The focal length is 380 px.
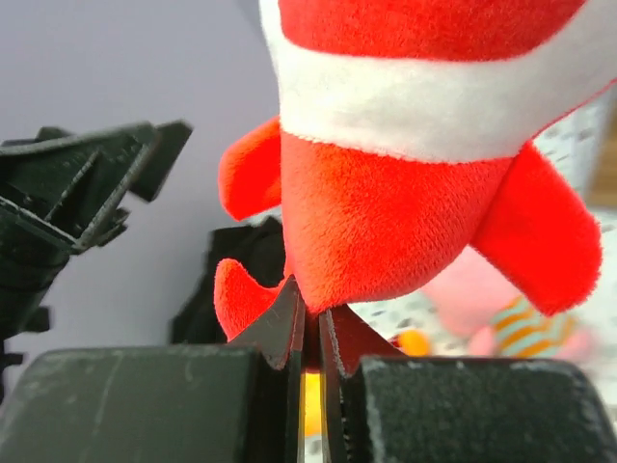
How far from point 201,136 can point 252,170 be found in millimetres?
673

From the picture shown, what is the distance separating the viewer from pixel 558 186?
0.350ft

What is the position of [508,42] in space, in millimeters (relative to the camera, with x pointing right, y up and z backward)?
(37, 38, -72)

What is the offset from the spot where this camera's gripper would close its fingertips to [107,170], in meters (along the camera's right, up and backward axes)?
(-0.125, 0.059, -0.079)

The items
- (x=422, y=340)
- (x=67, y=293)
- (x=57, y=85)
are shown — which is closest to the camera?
(x=422, y=340)

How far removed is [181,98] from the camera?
2.355 feet

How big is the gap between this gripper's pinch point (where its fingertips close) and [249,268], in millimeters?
549

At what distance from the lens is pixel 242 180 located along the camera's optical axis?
0.149 metres

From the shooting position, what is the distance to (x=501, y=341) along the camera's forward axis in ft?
1.349

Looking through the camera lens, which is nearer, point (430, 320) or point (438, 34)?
point (438, 34)

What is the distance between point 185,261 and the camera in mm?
784

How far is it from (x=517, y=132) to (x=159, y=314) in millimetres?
783

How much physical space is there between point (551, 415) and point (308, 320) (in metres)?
0.083

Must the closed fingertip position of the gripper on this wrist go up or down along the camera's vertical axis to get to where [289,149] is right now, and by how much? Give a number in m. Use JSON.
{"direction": "up", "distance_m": 0.043}

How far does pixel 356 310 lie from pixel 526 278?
0.494 metres

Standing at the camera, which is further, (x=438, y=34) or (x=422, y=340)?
(x=422, y=340)

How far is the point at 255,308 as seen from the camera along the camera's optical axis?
0.137 meters

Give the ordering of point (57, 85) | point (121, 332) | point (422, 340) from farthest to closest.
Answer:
1. point (121, 332)
2. point (57, 85)
3. point (422, 340)

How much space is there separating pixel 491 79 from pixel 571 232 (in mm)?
56

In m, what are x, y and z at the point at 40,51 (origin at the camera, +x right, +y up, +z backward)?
(-0.398, 0.269, -0.542)

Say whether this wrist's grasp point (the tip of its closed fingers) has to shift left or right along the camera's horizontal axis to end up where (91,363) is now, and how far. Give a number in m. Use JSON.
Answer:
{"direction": "left", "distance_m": 0.019}

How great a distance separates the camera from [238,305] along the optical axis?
13.5cm

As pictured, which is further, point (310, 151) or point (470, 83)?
point (310, 151)

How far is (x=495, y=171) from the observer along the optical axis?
0.099 metres

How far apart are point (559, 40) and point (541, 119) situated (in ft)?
0.064

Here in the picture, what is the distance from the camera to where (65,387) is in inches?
1.26

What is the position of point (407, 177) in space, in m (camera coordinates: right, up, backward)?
(0.023, 0.015, -0.097)
